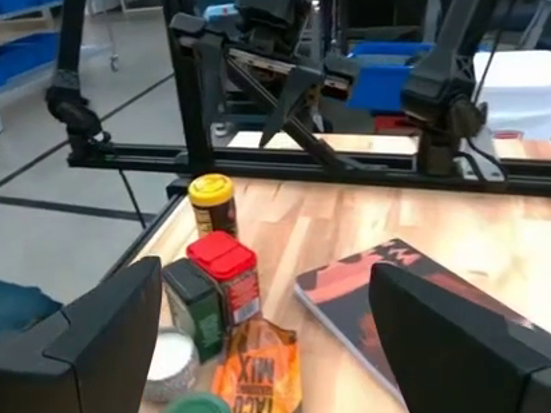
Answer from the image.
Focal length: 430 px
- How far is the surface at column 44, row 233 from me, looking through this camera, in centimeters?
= 188.1
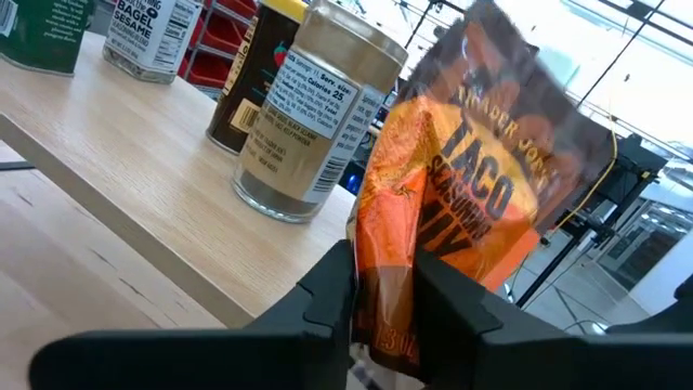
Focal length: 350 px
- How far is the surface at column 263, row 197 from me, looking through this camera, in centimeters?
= 19.0
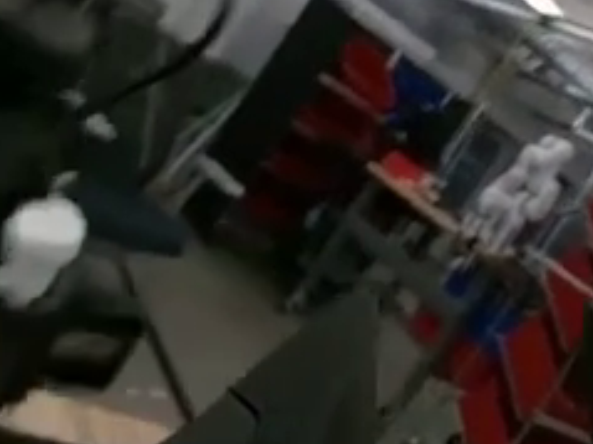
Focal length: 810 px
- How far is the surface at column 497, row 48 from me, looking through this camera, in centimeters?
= 542.1
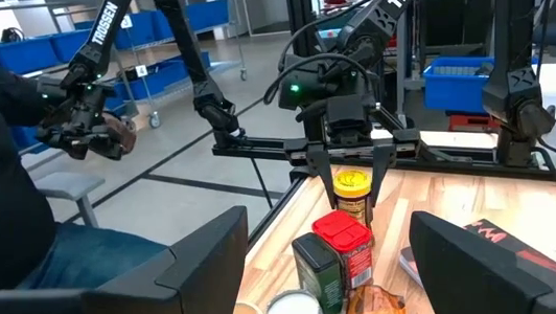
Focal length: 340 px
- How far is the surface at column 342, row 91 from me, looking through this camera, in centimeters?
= 46.9
